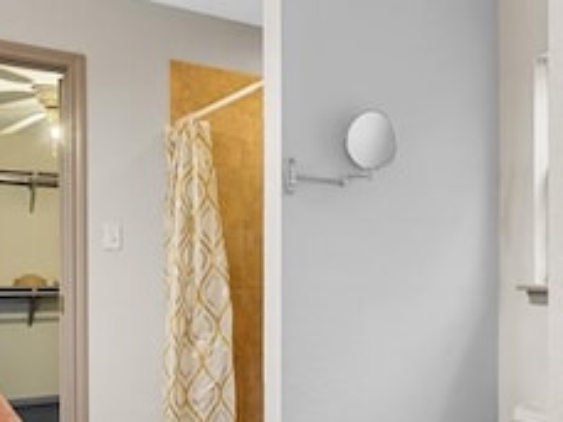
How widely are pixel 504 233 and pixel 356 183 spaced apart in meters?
0.67

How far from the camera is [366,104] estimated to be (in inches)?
90.3

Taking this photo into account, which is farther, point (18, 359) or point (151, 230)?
point (18, 359)

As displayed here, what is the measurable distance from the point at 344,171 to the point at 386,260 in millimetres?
343

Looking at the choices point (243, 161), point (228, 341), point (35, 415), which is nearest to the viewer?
point (228, 341)

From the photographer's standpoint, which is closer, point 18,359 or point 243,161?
point 243,161

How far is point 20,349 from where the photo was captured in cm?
588

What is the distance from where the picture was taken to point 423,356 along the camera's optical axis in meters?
2.32

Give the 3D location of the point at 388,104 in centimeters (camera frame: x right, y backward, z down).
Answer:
(39, -234, -36)

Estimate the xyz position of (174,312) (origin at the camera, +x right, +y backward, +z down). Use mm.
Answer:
(-412, -2719, 419)

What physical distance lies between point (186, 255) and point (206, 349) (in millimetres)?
384

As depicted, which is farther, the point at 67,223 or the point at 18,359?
the point at 18,359

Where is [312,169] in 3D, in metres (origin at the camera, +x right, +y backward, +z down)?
(0.11, -2.17, -0.12)

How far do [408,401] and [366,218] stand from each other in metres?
0.67

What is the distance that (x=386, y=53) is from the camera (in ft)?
7.72

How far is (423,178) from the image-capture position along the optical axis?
2.38m

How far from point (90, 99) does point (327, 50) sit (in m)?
1.16

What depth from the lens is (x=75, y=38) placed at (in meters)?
2.94

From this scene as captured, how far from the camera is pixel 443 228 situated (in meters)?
2.41

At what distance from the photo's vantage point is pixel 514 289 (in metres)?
2.42

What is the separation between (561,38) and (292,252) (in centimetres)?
107

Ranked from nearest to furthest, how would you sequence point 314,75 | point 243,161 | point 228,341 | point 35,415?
point 314,75
point 228,341
point 243,161
point 35,415

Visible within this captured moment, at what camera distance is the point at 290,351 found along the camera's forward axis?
2.09 m
